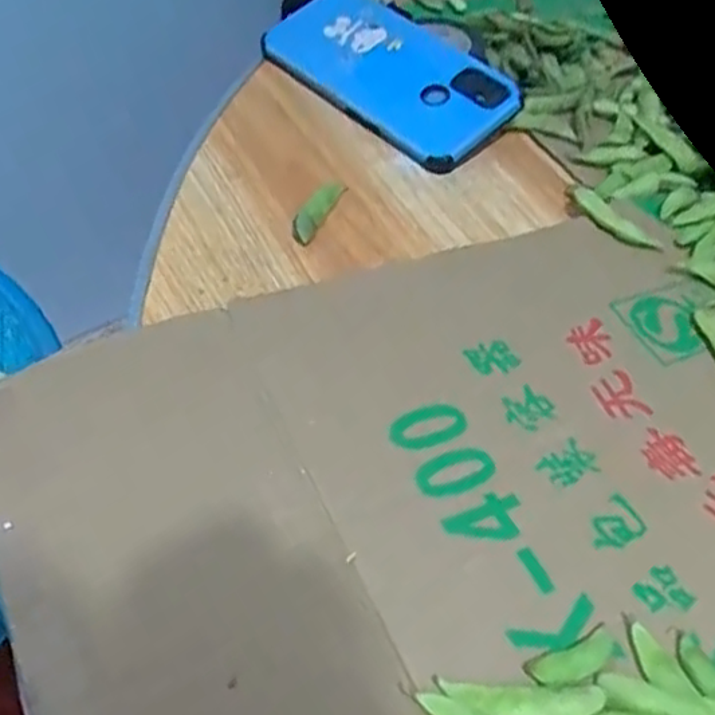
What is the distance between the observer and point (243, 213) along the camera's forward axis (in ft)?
1.418

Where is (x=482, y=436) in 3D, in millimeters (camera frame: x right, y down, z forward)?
(52, 33, 352)

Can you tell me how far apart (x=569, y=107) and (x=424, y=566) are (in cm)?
33.3

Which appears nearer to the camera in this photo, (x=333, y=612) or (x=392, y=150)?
(x=333, y=612)

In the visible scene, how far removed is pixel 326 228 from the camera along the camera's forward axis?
0.430 meters

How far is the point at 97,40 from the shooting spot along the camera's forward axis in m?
0.975

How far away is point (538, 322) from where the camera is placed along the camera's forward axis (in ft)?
1.298

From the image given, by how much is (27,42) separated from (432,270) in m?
0.689

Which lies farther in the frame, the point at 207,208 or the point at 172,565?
the point at 207,208

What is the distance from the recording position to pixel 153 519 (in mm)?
312

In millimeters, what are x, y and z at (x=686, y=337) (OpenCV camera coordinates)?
(157, -10, 399)

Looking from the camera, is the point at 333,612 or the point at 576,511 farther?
the point at 576,511

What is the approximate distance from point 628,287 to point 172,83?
0.875 m

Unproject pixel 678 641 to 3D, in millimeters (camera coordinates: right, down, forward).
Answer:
(115, 102, 301)

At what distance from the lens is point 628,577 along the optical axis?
319 mm

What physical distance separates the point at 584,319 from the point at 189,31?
2.807 feet

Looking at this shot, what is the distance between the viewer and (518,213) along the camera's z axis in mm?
461

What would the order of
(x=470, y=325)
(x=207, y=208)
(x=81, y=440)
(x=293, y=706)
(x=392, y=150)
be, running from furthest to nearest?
(x=392, y=150) > (x=207, y=208) > (x=470, y=325) > (x=81, y=440) > (x=293, y=706)

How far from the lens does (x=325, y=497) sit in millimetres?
322

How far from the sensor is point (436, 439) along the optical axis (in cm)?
34.7

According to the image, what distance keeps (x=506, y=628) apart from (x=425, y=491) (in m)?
0.059

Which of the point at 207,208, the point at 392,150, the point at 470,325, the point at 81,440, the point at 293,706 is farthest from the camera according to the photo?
the point at 392,150

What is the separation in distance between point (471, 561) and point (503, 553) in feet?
0.044
